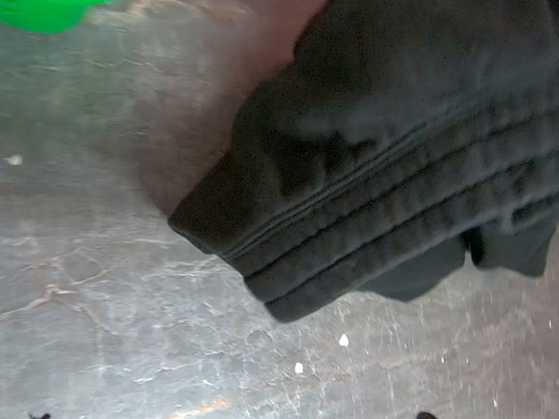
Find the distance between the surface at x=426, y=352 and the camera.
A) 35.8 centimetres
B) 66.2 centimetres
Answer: A) 35.8 centimetres
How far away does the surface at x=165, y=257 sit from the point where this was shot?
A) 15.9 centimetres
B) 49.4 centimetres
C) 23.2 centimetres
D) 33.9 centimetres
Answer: C) 23.2 centimetres
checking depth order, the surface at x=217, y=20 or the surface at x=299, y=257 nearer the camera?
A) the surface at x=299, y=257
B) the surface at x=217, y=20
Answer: A) the surface at x=299, y=257
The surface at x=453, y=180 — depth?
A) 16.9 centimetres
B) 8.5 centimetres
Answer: A) 16.9 centimetres
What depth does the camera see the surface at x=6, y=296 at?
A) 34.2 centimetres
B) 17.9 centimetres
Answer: B) 17.9 centimetres
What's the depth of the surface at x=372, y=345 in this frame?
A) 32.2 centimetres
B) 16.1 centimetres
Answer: A) 32.2 centimetres
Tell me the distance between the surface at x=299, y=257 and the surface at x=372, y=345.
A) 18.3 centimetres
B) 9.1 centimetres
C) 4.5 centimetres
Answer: A) 18.3 centimetres
